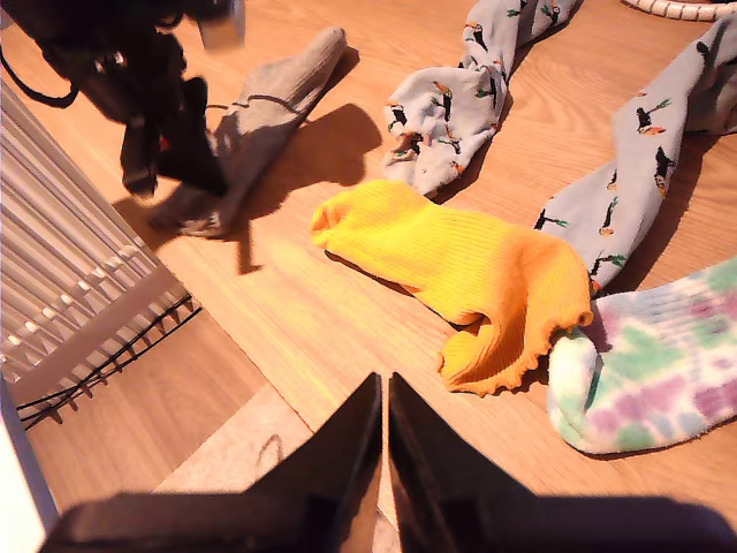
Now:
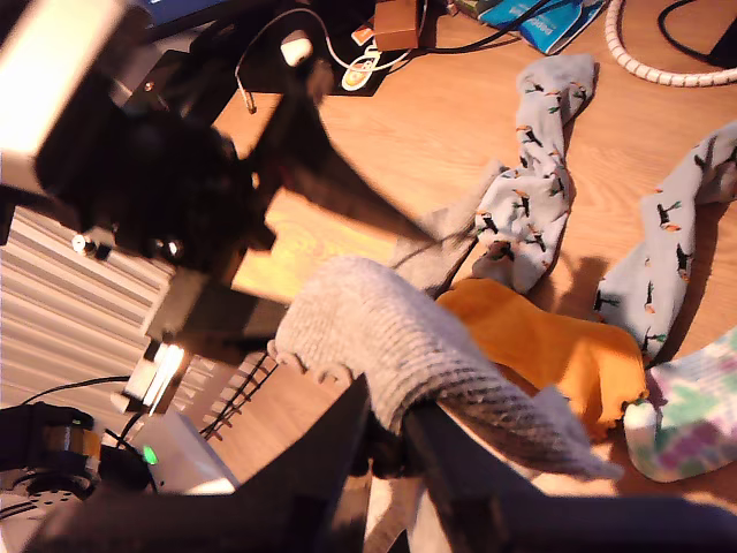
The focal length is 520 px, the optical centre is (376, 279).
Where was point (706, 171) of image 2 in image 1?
[708, 65]
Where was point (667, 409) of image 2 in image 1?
[611, 356]
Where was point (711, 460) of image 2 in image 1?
[661, 431]
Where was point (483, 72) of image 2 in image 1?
out of view
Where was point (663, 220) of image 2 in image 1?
[643, 124]
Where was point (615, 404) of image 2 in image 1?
[542, 332]
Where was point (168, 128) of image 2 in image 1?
moved
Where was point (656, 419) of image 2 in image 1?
[596, 363]
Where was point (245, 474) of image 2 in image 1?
[93, 453]
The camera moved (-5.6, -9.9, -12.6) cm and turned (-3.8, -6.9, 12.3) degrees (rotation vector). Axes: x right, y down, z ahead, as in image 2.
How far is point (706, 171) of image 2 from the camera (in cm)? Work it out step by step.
Same point in image 1: (708, 65)
Lens distortion: small
Corrected for the turn = (708, 65) rotated by (3.8, 6.9, -12.3) degrees = (752, -80)
Parallax in y = -80 − 171 = -251 px
Pixels from centre = -80 − 279 = -359 px
Depth = (focal length × move down − pixels from centre × move ahead) ÷ parallax = (520 × (-9.9) − (-359) × (-12.6)) ÷ (-251) = (-5148 − 4523.4) ÷ (-251) = -9671.4 ÷ (-251) = 38.5 cm
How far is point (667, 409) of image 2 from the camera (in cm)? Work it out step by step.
Same point in image 1: (611, 356)
Lens distortion: small
Corrected for the turn = (611, 356) rotated by (3.8, 6.9, -12.3) degrees = (698, 263)
Parallax in y = 263 − 409 = -146 px
Pixels from centre = 263 − 279 = -16 px
Depth = (focal length × move down − pixels from centre × move ahead) ÷ parallax = (520 × (-9.9) − (-16) × (-12.6)) ÷ (-146) = (-5148 − 201.6) ÷ (-146) = -5349.6 ÷ (-146) = 36.6 cm
